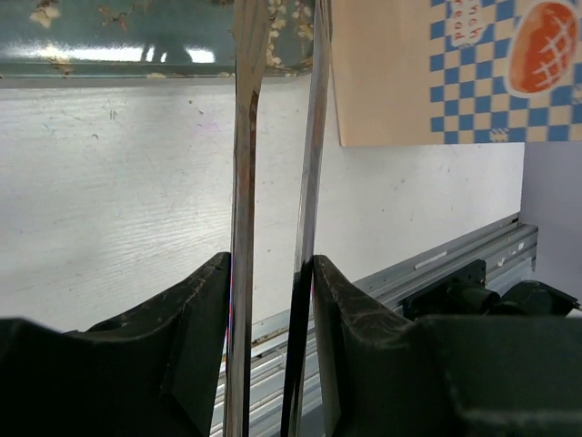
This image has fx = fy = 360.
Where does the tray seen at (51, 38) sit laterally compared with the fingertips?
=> To line the gripper up with the tray, it needs to move 14.2 cm left.
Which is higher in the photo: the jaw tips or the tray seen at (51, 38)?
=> In the photo, the tray seen at (51, 38) appears higher than the jaw tips.
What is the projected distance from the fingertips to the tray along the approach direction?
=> The fingertips would draw level with the tray after a forward move of 14.7 cm.
